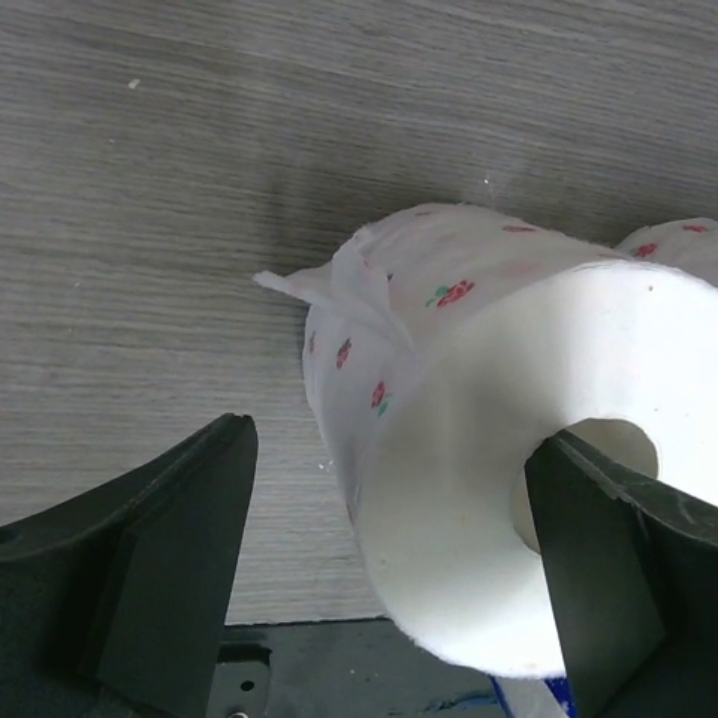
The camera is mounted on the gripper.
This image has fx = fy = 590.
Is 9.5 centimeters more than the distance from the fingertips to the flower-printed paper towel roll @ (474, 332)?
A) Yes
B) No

A

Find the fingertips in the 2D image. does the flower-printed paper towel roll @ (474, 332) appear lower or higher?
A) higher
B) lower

A

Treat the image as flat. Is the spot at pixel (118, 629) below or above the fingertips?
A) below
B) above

A

